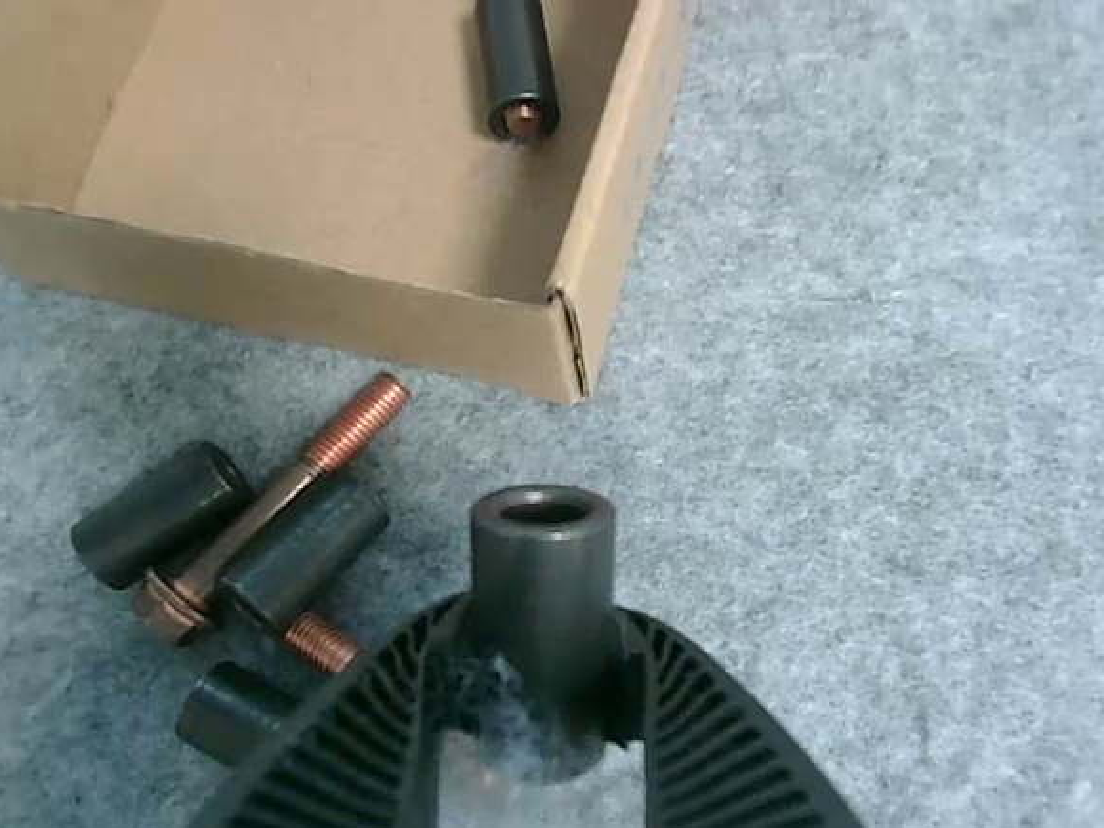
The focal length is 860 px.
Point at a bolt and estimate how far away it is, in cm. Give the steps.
Location: (174, 605)
Endpoints: (149, 624), (407, 401)
Span in pixels = √((407 - 149)² + (624 - 401)²) = 341 px
Physical span ≈ 7.2 cm
Depth = focal length · physical span / span in pixels = 860 · 7.2 / 341 = 18.2 cm
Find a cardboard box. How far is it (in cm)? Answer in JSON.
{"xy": [267, 166], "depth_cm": 22.3}
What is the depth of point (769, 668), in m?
0.182
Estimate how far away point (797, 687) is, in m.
0.181
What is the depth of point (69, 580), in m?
0.196
